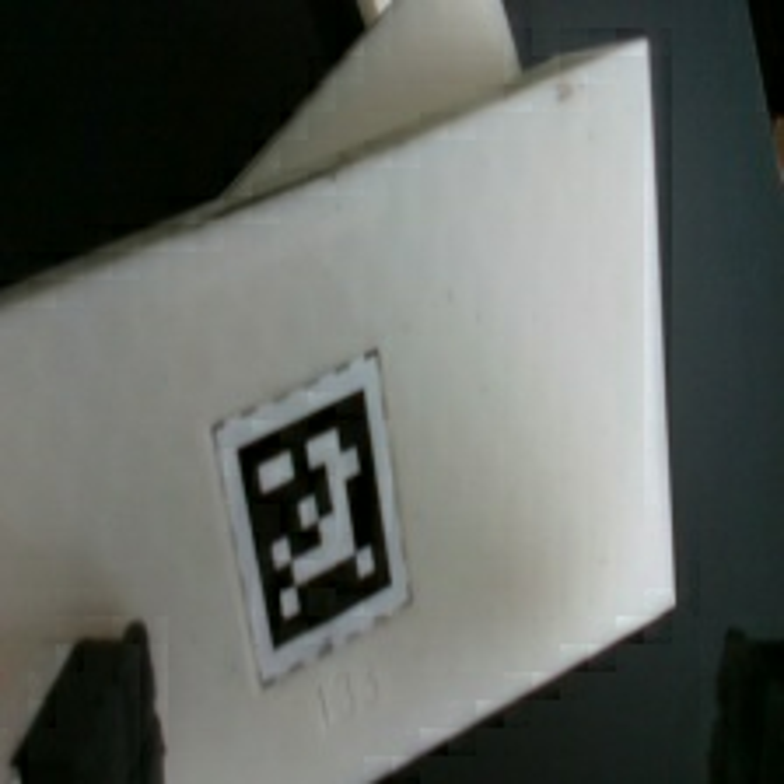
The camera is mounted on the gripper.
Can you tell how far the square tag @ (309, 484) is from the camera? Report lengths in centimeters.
That's 8 cm.
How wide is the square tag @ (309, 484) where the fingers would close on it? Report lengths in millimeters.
Around 24 mm, I'd say.
